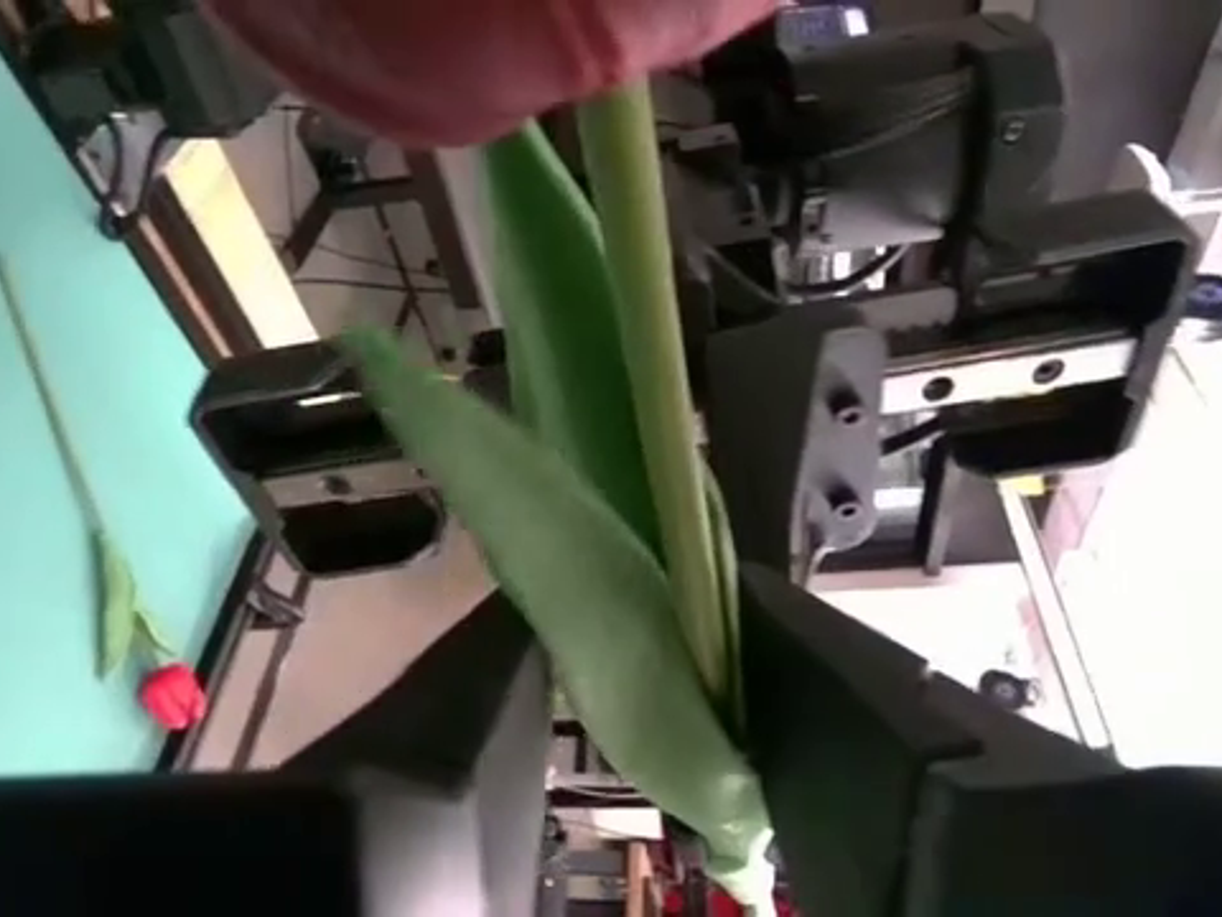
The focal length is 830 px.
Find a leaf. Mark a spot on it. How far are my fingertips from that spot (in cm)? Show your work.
Where the fingertips would meet: pixel (661, 599), depth: about 10.9 cm
Leaf: pixel (120, 615), depth: about 55.3 cm
Forward = object depth - fingertip depth = 55.3 - 10.9 = 44.4 cm
Right of the fingertips: about -32.2 cm
Down from the fingertips: about 8.7 cm
Distance = sqrt(forward^2 + right^2 + down^2) = sqrt(44.4^2 + (-32.2)^2 + 8.7^2) = 55.5 cm
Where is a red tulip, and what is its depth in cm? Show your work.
Pixel: (171, 691)
Edge pixels: (158, 668), (188, 728)
Apparent size = sqrt((188 - 158)^2 + (728 - 668)^2) = 67 px
True size: about 4.9 cm
Depth = focal length * true size / apparent size = 830 * 4.9 / 67 = 60.7 cm
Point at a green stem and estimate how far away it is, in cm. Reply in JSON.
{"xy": [612, 115], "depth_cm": 6.9}
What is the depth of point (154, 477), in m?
0.60
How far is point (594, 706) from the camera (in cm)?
9.5
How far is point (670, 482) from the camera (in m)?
0.08
